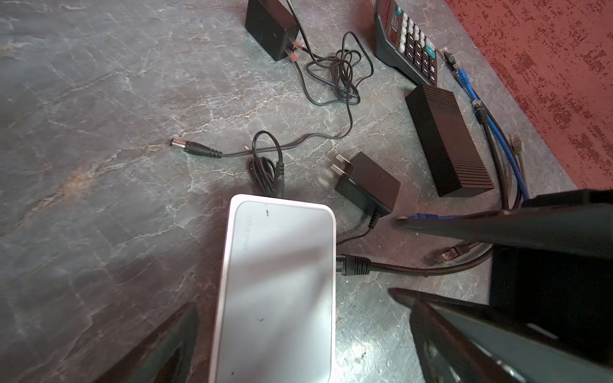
1. Would a person facing the camera need to reach to their right to get the loose barrel connector at (195, 149)?
yes
2. Turn this picture upside down. Is the plug at (352, 265) then on the right or left of the loose barrel connector at (195, 149)?
left
